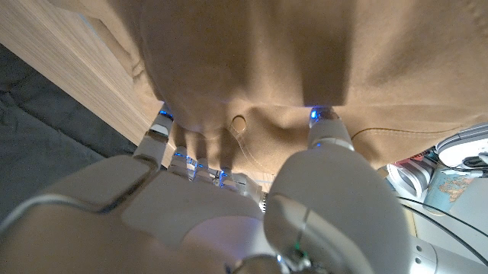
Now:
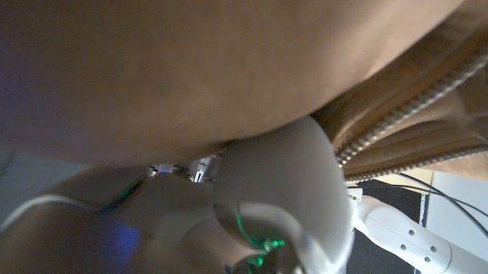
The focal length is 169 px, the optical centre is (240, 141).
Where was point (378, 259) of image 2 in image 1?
out of view
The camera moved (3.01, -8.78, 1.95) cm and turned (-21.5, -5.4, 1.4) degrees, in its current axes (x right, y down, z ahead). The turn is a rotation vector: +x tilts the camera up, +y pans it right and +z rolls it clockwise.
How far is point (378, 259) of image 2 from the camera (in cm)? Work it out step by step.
In image 1: out of view, so can't triangulate
Depth by eye ≈ 141.7 cm
